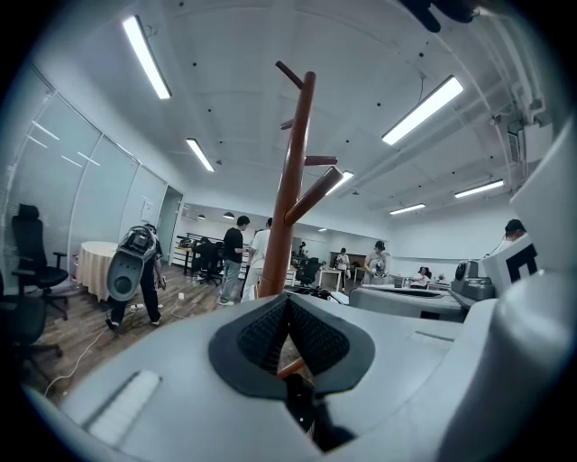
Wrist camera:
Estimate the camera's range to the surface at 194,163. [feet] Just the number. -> 11.3
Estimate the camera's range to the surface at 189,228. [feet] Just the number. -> 13.7
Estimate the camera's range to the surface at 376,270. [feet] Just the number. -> 8.1
